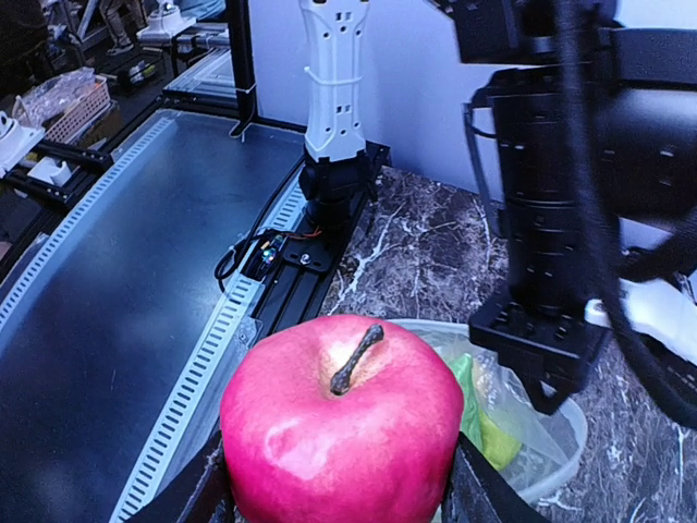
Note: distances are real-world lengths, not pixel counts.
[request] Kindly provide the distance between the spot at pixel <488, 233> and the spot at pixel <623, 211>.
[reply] About 49.7 cm
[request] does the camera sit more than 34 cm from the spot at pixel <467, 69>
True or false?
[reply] True
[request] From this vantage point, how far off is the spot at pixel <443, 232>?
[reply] About 57.4 cm
